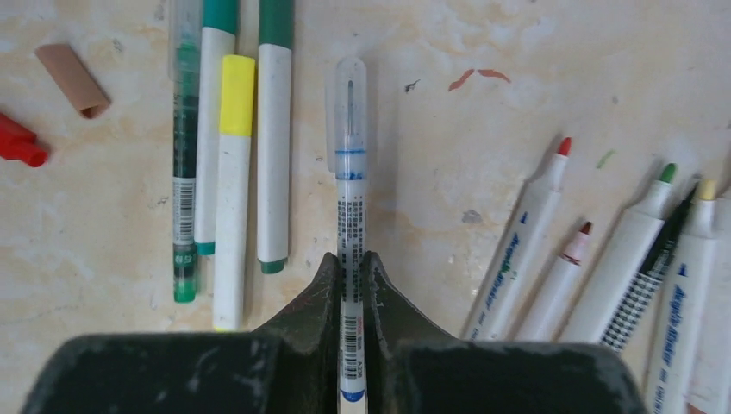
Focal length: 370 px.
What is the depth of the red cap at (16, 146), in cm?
16.4
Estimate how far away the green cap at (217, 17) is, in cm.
14.1
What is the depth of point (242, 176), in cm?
15.2
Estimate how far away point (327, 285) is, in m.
0.11
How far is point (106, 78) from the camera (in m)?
0.16
